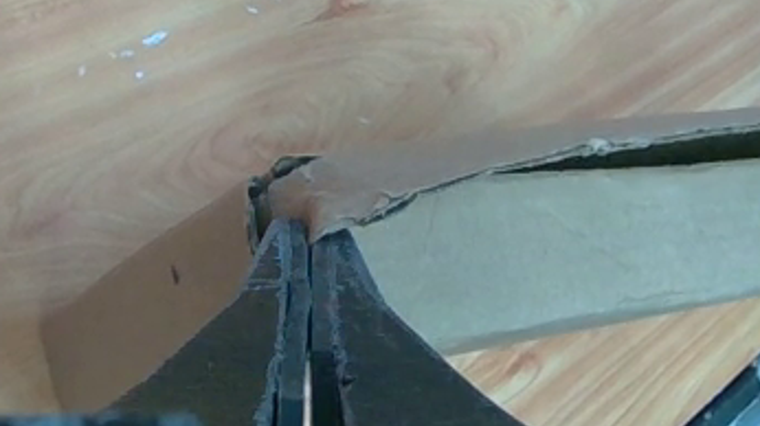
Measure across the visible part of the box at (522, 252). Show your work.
Actual size ≈ 4.0 cm
Endpoints: (504, 132), (536, 336)
Size in pixels = √((536 − 504)² + (336 − 132)²) = 206 px
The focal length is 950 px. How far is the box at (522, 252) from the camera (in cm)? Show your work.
Depth = focal length × actual size / size in pixels = 950 × 4.0 / 206 = 18.4 cm
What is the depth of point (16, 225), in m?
0.263
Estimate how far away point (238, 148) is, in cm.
30.4
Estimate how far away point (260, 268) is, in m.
0.124
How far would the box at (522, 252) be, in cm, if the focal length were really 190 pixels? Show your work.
Depth = focal length × actual size / size in pixels = 190 × 4.0 / 206 = 3.7 cm
